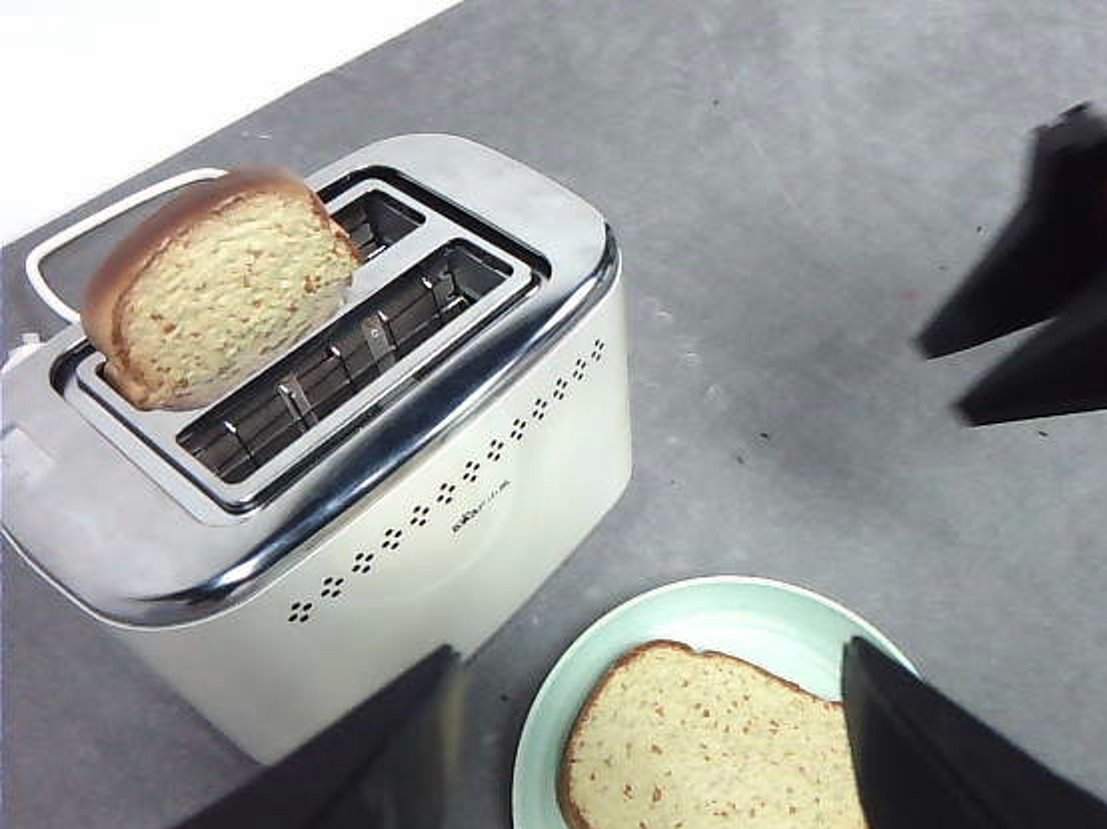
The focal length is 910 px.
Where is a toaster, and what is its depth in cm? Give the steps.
Position in the image: (286, 538)
Edges: (78, 607), (619, 274)
Span in pixels = sqrt((619 - 78)**2 + (607 - 274)**2) = 635 px
Real span ~ 22.9 cm
Distance = focal length * real span / span in pixels = 910 * 22.9 / 635 = 32.8 cm
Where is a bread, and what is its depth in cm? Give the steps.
Position in the image: (242, 262)
Edges: (105, 366), (321, 204)
Span in pixels = sqrt((321 - 105)**2 + (366 - 204)**2) = 270 px
Real span ~ 10.0 cm
Distance = focal length * real span / span in pixels = 910 * 10.0 / 270 = 33.7 cm
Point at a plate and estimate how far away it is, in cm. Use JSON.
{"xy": [774, 626], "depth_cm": 47.4}
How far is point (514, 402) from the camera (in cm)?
35.8
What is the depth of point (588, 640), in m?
0.456
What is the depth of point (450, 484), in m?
0.351
